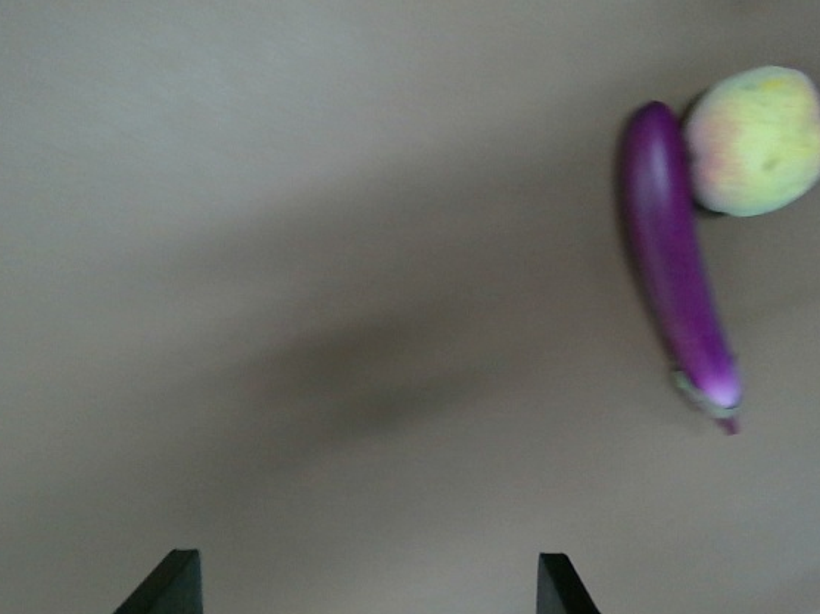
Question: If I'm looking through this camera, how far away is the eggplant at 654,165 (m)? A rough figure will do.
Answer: Depth: 0.33 metres.

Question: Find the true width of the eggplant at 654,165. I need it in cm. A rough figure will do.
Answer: 4 centimetres

